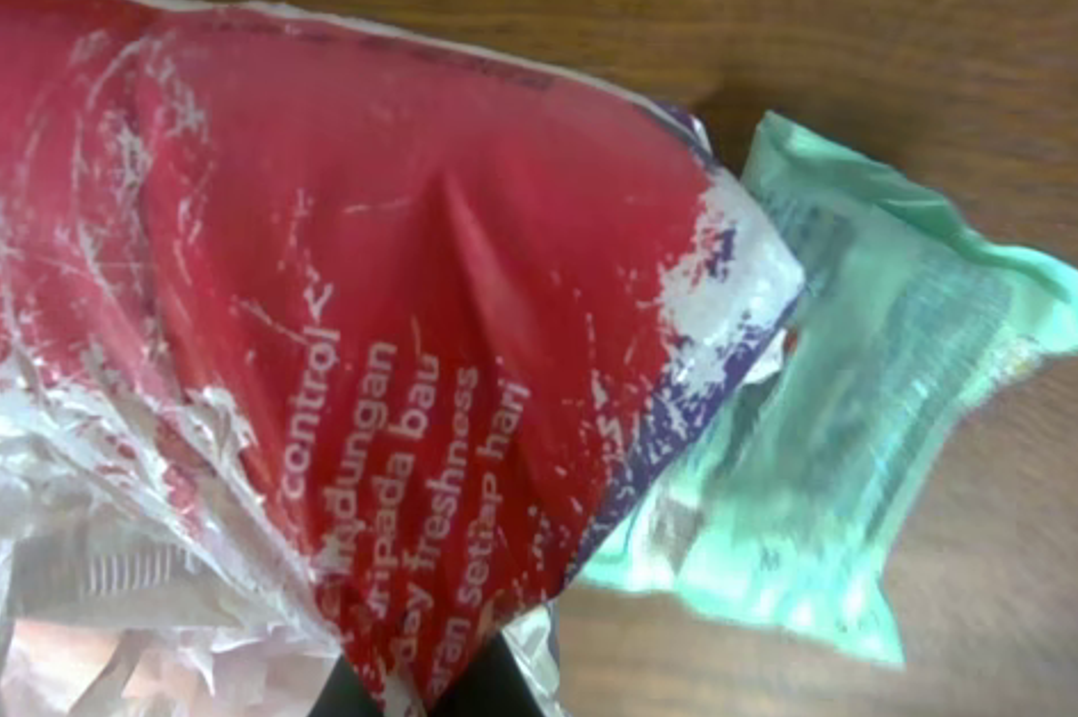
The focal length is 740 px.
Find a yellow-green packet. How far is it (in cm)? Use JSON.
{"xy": [937, 309], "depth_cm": 16.0}
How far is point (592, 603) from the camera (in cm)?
22.8
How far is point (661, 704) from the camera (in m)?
0.23
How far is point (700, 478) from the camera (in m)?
0.18
